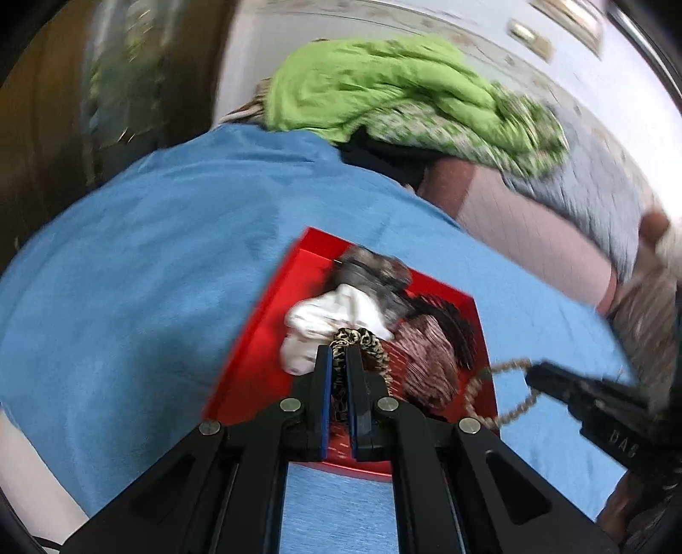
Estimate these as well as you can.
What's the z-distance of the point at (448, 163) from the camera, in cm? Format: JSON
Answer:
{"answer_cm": 56.8}
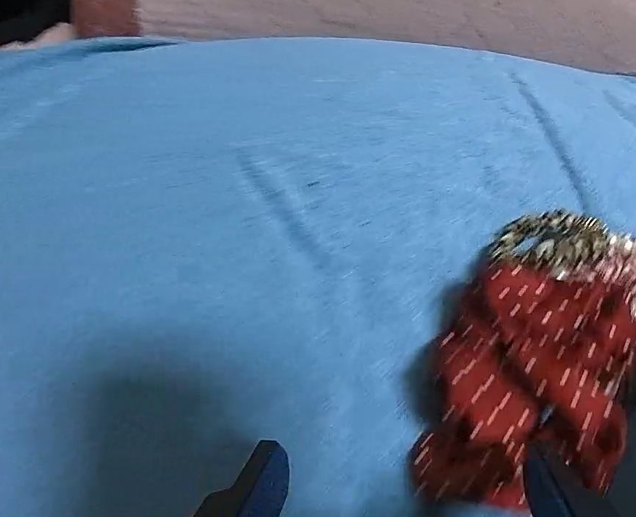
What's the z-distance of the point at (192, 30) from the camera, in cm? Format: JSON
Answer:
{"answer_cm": 37.7}
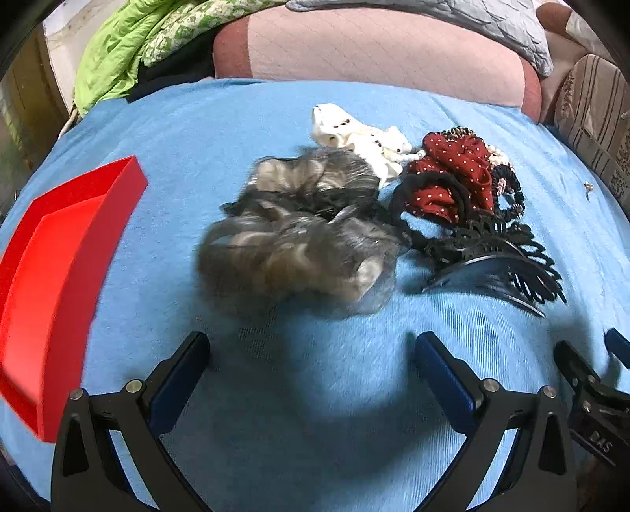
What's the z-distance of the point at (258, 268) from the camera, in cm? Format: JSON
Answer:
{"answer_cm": 7.8}
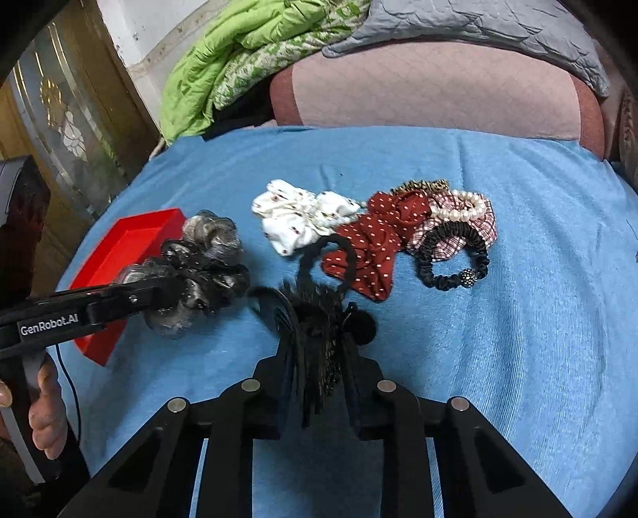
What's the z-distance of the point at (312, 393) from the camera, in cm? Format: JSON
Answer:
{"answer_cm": 10.2}
